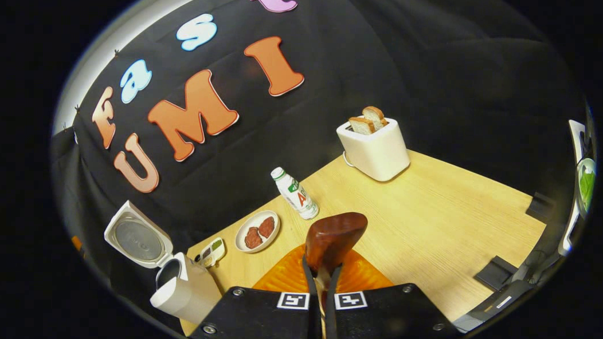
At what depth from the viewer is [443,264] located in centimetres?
19.0

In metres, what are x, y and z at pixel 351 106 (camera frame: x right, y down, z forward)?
(0.219, -0.319, 0.747)

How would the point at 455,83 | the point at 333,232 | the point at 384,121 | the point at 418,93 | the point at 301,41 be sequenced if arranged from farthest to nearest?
the point at 418,93
the point at 301,41
the point at 455,83
the point at 384,121
the point at 333,232

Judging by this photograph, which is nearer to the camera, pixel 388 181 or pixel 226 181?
pixel 388 181

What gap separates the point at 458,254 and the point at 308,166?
27.61 inches

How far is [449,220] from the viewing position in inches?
9.79

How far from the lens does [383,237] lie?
326 mm

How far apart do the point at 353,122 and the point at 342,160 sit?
26.3 centimetres

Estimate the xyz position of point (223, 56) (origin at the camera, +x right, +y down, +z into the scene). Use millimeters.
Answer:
(-339, -519, 568)

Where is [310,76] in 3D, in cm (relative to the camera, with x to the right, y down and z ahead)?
(3.1, -43.9, 67.2)

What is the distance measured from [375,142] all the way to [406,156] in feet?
0.362

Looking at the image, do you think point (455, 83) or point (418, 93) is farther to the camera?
point (418, 93)

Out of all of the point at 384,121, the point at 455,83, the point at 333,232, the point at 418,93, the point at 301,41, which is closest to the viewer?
the point at 333,232

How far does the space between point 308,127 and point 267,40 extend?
0.483 metres

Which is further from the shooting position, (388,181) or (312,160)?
(312,160)

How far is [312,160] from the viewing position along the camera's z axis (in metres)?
0.817

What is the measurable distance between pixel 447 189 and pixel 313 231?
1.233ft

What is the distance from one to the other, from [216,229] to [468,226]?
103.2 centimetres

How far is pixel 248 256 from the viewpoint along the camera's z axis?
0.520 meters

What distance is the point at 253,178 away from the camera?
793 millimetres

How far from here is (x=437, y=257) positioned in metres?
0.208

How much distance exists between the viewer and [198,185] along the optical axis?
0.755 meters

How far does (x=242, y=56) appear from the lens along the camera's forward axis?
0.588m
